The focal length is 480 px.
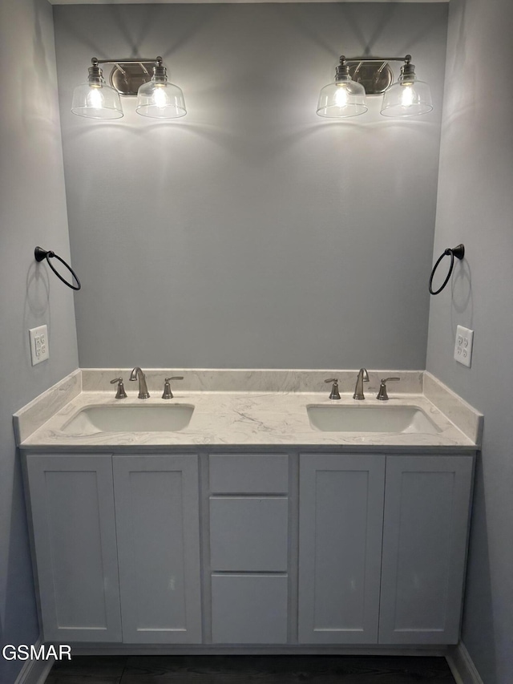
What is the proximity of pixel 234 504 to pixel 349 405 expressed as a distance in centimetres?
65

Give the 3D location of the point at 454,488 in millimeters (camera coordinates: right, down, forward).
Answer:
(676, 500, 1627)

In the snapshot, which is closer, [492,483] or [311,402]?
[492,483]

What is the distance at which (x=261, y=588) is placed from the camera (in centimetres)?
169

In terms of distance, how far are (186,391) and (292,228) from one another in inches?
33.5

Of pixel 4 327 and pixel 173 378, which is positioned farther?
pixel 173 378

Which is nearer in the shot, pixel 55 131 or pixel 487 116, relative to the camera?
pixel 487 116

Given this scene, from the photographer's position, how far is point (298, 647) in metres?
1.80

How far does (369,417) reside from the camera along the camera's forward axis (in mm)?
2006

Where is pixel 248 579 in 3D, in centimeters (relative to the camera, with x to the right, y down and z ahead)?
(-3, 84, 168)

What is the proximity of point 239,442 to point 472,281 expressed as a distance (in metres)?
0.97

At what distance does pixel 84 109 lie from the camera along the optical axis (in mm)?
1764

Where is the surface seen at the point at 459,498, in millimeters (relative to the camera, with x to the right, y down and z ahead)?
(693, 533, 1630)

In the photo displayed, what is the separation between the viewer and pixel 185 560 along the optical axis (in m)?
1.68

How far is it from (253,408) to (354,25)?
61.5 inches

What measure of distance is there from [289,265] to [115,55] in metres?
1.08

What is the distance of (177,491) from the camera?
1642 mm

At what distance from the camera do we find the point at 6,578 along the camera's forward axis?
1.53 metres

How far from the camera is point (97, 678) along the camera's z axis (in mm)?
1735

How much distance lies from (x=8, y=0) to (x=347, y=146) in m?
1.28

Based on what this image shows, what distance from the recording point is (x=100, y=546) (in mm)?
1670
